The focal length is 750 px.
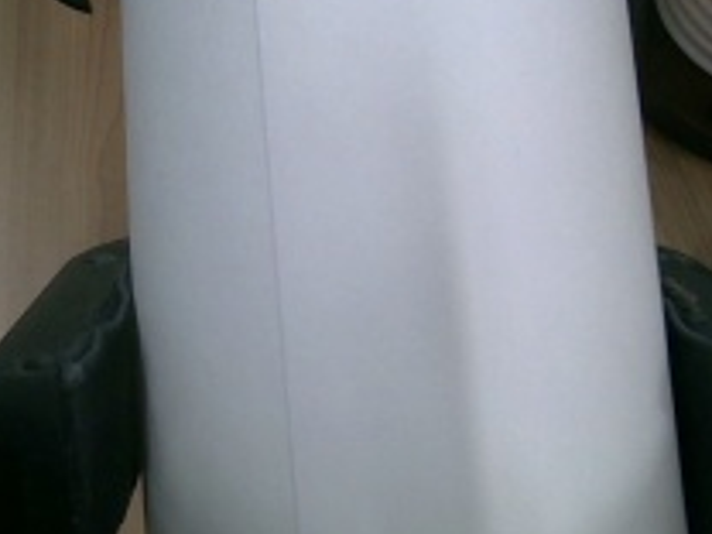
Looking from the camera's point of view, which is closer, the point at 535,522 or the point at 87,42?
the point at 535,522

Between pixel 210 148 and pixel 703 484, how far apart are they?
6.0 cm

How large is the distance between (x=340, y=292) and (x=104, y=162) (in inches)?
6.32

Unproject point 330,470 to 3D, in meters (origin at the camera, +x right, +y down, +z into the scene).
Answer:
(-0.002, 0.019, 0.068)

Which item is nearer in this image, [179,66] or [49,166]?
[179,66]

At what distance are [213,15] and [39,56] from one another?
0.580 feet

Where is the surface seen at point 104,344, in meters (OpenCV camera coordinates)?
(-0.025, 0.008, 0.072)

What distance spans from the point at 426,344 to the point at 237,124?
0.028 m

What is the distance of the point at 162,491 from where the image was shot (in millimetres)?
77

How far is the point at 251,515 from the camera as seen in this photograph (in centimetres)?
7.0

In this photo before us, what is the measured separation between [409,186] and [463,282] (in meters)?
0.010

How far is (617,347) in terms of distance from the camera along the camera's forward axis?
74 millimetres

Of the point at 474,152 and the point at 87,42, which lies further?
the point at 87,42

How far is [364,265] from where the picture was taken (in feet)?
0.228

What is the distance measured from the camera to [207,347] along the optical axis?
0.240ft

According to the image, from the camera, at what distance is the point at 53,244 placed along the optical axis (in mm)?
199

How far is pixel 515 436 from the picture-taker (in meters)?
0.069

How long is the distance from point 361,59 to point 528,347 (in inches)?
1.23

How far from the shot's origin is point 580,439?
0.071 metres

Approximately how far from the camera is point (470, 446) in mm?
68

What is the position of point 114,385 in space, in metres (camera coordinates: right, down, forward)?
(-0.024, 0.012, 0.074)
